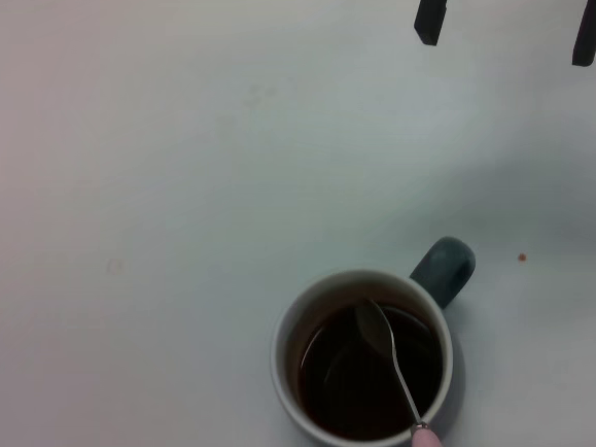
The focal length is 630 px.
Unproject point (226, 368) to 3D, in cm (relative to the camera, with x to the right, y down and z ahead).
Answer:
(-4.2, 8.5, 36.6)

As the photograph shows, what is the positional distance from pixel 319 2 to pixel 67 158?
208 millimetres

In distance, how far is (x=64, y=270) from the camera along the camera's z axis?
0.412 m

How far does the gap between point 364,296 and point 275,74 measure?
0.605 ft

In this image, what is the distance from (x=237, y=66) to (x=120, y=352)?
0.208 metres

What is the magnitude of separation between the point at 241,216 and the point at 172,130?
8.5 cm

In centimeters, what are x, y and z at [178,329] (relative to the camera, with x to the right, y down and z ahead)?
(-7.3, 6.4, 38.1)

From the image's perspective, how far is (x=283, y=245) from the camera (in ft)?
1.266

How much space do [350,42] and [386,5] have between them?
3.6cm

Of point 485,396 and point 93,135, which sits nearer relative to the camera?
point 485,396

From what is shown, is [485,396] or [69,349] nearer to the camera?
[485,396]

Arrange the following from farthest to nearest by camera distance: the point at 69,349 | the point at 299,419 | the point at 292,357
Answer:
1. the point at 69,349
2. the point at 292,357
3. the point at 299,419

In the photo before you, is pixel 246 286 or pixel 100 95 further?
pixel 100 95

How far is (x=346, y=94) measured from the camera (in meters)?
0.414

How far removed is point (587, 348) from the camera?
33.0 centimetres

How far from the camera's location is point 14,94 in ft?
1.549

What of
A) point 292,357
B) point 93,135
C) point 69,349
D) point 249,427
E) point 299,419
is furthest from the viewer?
point 93,135

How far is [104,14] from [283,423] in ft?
1.089

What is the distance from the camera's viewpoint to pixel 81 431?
0.371 m

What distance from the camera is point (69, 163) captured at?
441mm

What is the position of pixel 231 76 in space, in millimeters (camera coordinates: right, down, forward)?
(-47, -102, 438)

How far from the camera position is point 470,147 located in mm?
383

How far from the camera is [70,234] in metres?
0.420
